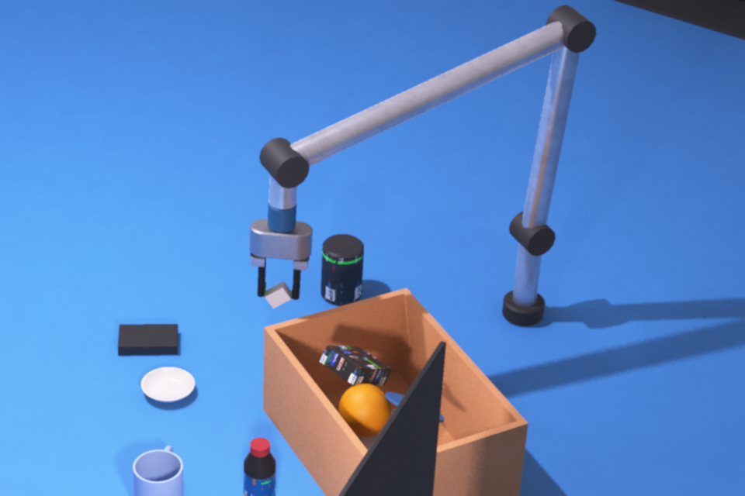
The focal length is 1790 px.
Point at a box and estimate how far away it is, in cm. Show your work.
Position in the image: (355, 365)
Edge pixels: (326, 346), (384, 384)
Apparent size = sqrt((384 - 326)^2 + (384 - 346)^2) = 69 px
True size: about 11.4 cm
Distance = focal length * true size / apparent size = 1790 * 11.4 / 69 = 295.7 cm
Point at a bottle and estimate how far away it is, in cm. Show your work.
Position in the image: (259, 470)
Edge pixels: (244, 466), (275, 466)
Apparent size = 275 - 244 = 31 px
True size: about 4.8 cm
Distance = focal length * true size / apparent size = 1790 * 4.8 / 31 = 277.2 cm
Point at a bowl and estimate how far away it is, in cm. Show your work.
Position in the image: (168, 384)
Edge pixels: (141, 384), (194, 384)
Apparent size = 194 - 141 = 53 px
True size: about 8.7 cm
Distance = focal length * true size / apparent size = 1790 * 8.7 / 53 = 293.8 cm
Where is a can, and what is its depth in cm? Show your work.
Position in the image: (341, 269)
Edge pixels: (321, 268), (362, 270)
Apparent size = sqrt((362 - 321)^2 + (270 - 268)^2) = 41 px
True size: about 7.3 cm
Distance = focal length * true size / apparent size = 1790 * 7.3 / 41 = 318.7 cm
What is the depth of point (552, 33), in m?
2.860
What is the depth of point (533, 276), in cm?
312.7
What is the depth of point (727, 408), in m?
3.011
